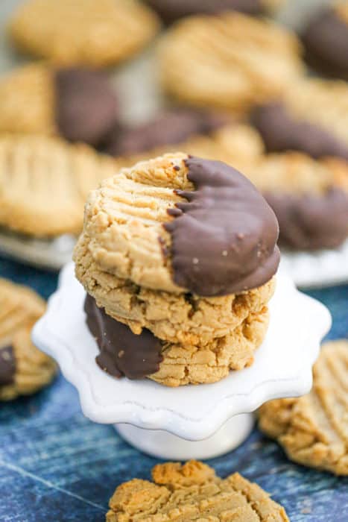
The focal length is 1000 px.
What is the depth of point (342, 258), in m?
0.441
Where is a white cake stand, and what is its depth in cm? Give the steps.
Position in the image: (185, 404)
Edges: (66, 377), (310, 375)
Apparent size = √((310 − 66)² + (377 − 375)²) = 244 px
True size ≈ 8.3 cm
Distance from the camera = focal length × true size / apparent size = 1000 × 8.3 / 244 = 34.0 cm
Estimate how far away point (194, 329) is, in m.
0.320
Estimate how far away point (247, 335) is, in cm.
33.6
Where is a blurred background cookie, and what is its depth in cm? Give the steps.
Position in the image: (192, 497)
Edges: (113, 494), (283, 508)
Apparent size = √((283 − 113)² + (508 − 494)²) = 171 px
True size ≈ 5.8 cm
Distance from the camera = focal length × true size / apparent size = 1000 × 5.8 / 171 = 33.9 cm
